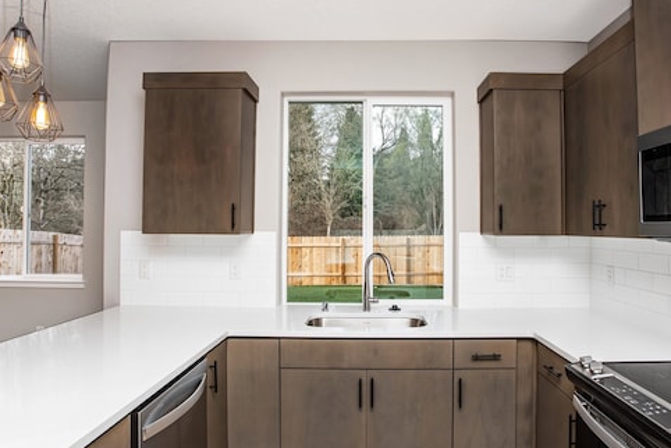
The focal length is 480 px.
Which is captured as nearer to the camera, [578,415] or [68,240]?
[578,415]

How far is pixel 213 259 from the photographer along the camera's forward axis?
2981 millimetres

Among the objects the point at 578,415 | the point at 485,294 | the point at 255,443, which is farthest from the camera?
the point at 485,294

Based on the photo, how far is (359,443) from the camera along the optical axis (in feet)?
7.62

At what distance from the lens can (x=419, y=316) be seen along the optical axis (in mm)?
2673

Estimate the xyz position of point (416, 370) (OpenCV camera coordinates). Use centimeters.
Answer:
(40, 71, 230)

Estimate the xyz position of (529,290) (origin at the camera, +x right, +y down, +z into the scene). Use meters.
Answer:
(1.19, 0.40, 2.84)

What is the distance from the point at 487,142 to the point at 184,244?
191 centimetres

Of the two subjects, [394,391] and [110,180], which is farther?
[110,180]

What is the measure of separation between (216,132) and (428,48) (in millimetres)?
1368

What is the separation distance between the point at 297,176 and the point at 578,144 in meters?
1.67

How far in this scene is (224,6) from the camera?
2.52 meters

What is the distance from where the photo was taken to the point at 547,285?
282 centimetres

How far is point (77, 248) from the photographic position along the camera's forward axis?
4.34 meters

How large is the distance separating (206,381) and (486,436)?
4.40 feet

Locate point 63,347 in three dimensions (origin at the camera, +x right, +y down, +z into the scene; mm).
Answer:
(-1043, 474, 1931)

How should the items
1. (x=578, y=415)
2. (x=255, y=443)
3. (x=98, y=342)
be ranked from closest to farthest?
(x=578, y=415) → (x=98, y=342) → (x=255, y=443)

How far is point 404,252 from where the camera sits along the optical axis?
9.98 feet

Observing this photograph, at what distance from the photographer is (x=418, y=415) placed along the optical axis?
2302mm

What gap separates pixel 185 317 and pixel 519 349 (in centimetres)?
174

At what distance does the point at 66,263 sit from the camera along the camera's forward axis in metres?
4.36

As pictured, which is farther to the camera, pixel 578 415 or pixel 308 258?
pixel 308 258

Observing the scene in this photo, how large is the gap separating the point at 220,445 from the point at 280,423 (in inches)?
11.3
